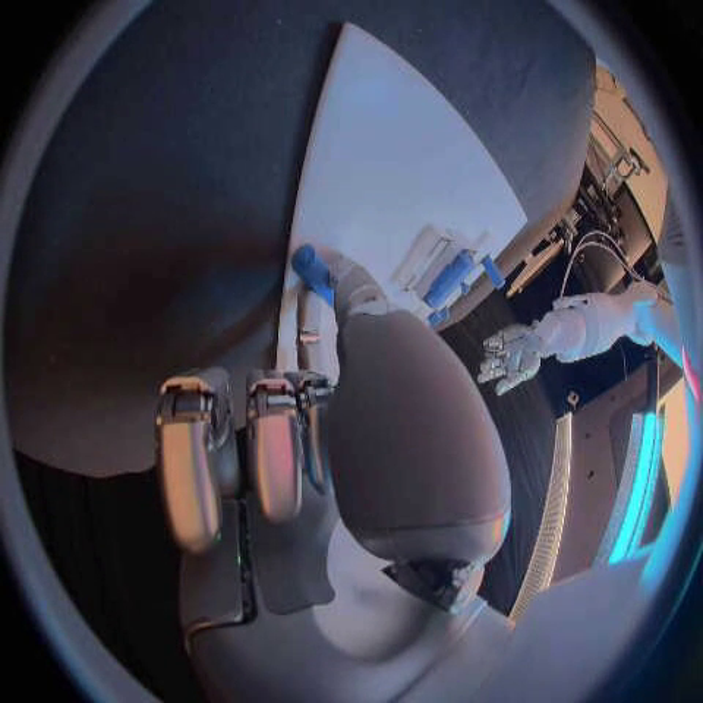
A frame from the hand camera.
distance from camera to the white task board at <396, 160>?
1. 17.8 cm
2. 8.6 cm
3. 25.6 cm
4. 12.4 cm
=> 2
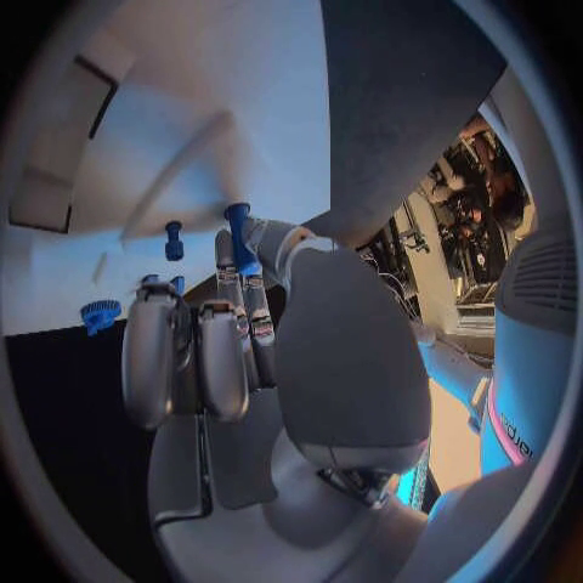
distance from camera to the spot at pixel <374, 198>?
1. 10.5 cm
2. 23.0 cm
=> 2
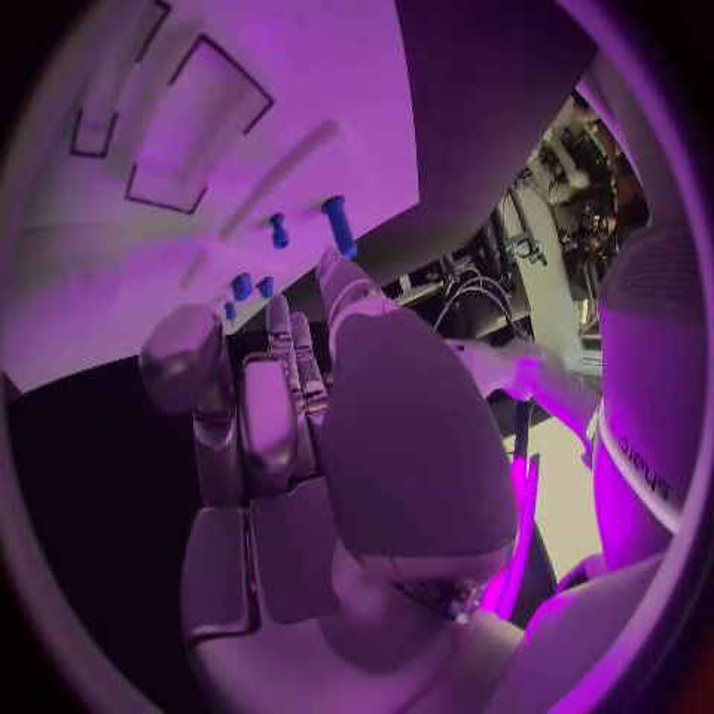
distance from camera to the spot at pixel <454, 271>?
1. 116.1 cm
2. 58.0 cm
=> 1
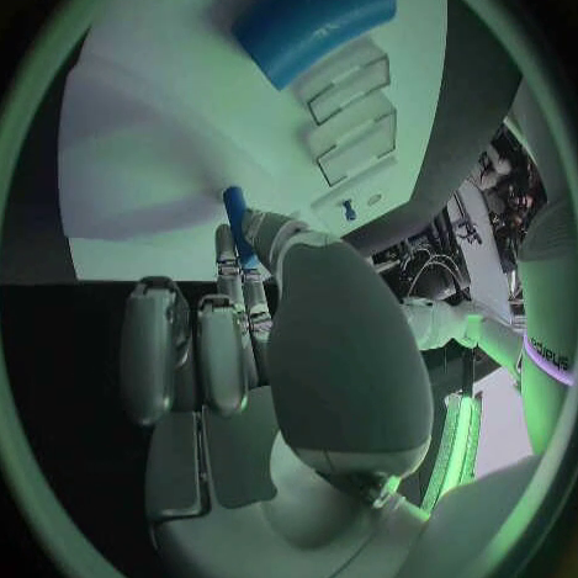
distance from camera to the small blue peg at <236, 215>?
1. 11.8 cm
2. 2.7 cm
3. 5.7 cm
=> 1
